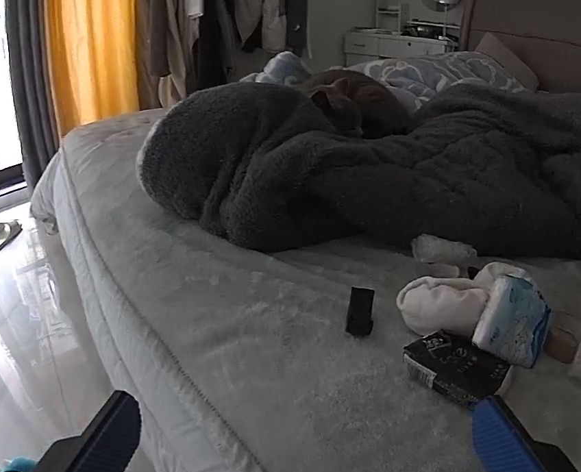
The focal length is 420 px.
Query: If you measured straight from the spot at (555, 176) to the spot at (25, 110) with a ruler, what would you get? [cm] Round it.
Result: 193
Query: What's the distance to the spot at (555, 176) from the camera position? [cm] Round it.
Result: 51
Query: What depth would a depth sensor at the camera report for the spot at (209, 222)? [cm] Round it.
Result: 48
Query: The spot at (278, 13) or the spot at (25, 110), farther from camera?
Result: spot at (278, 13)
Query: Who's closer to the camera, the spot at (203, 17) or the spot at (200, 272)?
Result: spot at (200, 272)
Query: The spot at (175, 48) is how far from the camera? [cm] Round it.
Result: 168
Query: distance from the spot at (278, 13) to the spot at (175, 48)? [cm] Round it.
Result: 60
